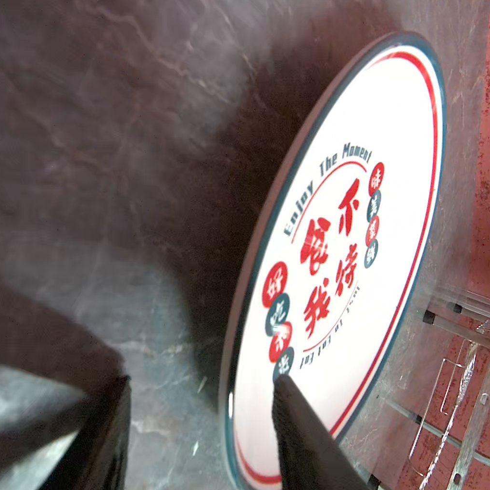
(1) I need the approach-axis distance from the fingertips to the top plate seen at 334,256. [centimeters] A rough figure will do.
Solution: The forward distance from the fingertips along the gripper's pointing direction to the top plate seen at 334,256 is 8 centimeters.
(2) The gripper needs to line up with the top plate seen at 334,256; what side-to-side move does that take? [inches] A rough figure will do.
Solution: The sideways correction needed to align the end effector with the top plate seen at 334,256 is 3 inches right.
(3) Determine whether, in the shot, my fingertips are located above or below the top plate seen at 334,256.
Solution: In the shot, the fingertips are below the top plate seen at 334,256.
